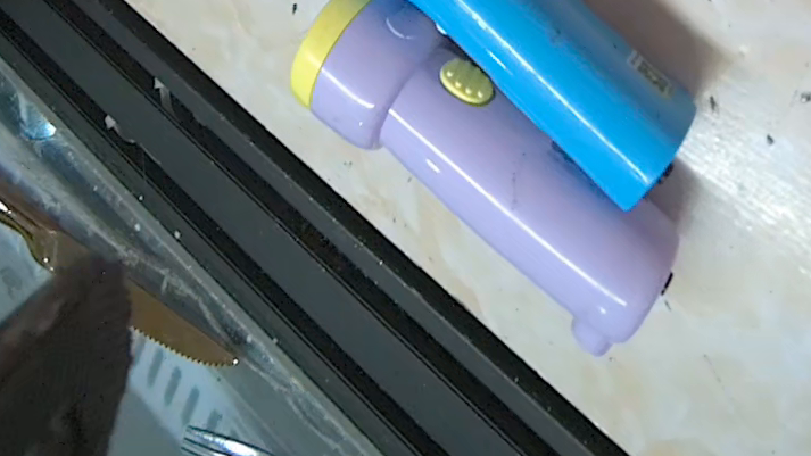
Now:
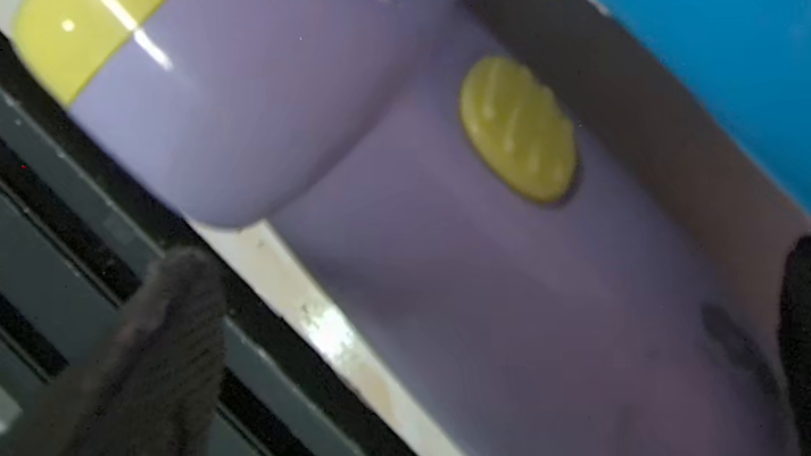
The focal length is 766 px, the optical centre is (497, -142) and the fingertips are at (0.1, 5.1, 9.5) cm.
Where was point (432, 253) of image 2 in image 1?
[438, 130]
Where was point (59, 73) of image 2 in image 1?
[302, 91]
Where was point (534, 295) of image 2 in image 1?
[476, 138]
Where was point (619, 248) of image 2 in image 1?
[506, 117]
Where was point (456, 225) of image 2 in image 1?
[444, 118]
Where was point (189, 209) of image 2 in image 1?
[351, 142]
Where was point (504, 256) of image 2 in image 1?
[465, 126]
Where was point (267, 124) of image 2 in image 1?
[368, 94]
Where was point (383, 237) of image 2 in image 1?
[417, 128]
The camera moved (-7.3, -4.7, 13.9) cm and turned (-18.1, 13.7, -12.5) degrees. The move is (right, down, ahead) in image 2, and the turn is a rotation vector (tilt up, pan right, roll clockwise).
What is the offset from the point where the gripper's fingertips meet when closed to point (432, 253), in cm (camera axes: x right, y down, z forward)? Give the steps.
Same point in image 1: (438, 130)
Lens distortion: small
Without the rotation = (438, 130) rotated by (18.1, -13.7, 12.5) degrees = (223, -153)
Disparity in y = -153 - 253 = -406 px
Pixels from centre = -153 - (-142) = -11 px
Depth = (focal length * move down - pixels from centre * move ahead) / disparity = (766 * (-4.7) - (-11) * 13.9) / (-406) = (-3600.2 - (-152.9)) / (-406) = -3447.3 / (-406) = 8.5 cm
Right of the camera ~ -0.7 cm
Down from the camera ~ 4.1 cm
From the fingertips = (right, down, depth) - fingertips = (-0.7, 4.1, 8.5) - (0.1, 5.1, 9.5) = (-0.8, -1.0, -1.0) cm
Between the fingers? maybe
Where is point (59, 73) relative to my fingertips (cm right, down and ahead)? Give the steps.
Same point in image 1: (302, 91)
Lens distortion: small, but non-square pixels can throw off triangulation
Depth by eye ~ 7.8 cm
Right of the camera ~ -4.5 cm
Down from the camera ~ 2.0 cm
From the fingertips = (right, down, depth) - fingertips = (-4.5, 2.0, 7.8) - (0.1, 5.1, 9.5) = (-4.6, -3.1, -1.7) cm
Between the fingers? no
